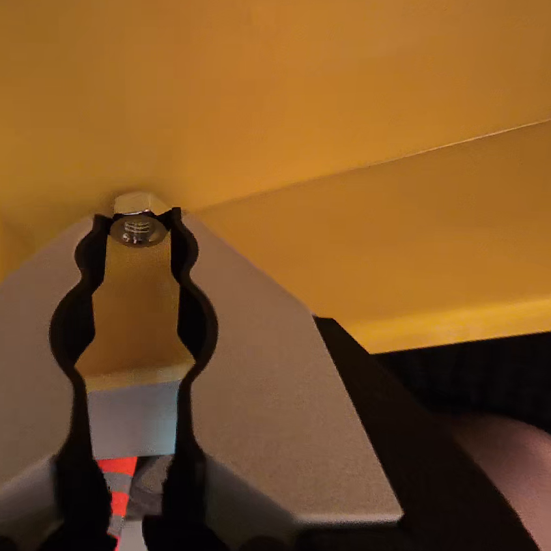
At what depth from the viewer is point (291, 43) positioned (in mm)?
121

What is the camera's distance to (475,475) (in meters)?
0.078

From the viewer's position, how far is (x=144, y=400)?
0.301 metres

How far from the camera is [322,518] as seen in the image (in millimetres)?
68

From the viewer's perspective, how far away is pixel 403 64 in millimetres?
131

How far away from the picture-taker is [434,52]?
5.10 inches
